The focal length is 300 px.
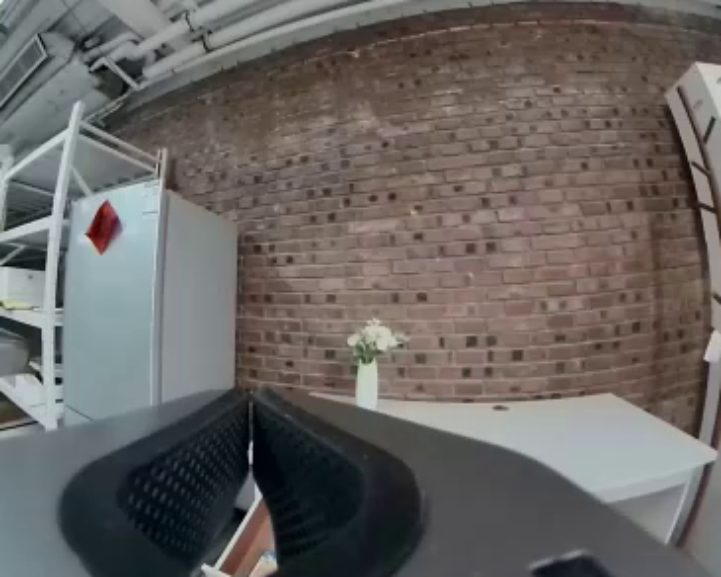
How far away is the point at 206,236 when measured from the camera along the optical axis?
1023mm

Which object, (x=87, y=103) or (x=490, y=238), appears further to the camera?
(x=87, y=103)

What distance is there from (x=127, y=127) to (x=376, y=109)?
1.833m

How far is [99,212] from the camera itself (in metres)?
0.745

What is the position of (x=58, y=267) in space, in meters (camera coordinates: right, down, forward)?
(-1.370, -0.057, 0.926)

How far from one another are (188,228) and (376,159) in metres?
0.850

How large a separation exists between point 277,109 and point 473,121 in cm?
95.0

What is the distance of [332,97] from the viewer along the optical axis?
132.5cm

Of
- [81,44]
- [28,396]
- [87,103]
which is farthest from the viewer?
[87,103]

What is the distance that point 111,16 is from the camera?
1021 mm

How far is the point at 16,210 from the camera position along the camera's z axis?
1405mm

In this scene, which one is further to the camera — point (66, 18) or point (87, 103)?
point (87, 103)

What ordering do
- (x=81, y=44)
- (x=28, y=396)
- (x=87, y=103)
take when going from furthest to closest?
(x=87, y=103)
(x=81, y=44)
(x=28, y=396)

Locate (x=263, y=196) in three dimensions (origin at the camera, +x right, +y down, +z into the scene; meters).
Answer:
(-0.451, -0.445, 1.353)

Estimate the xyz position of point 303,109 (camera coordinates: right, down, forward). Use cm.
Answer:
(-24.1, -89.7, 134.5)

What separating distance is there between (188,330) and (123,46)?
181.9cm

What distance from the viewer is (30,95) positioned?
107.4 cm

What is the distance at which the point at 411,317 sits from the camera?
1.242 metres

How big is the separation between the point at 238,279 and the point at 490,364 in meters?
1.141

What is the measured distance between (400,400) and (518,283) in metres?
0.634

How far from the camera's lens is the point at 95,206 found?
0.781 m

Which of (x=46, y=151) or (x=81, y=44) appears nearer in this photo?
(x=46, y=151)

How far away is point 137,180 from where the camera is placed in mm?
1384
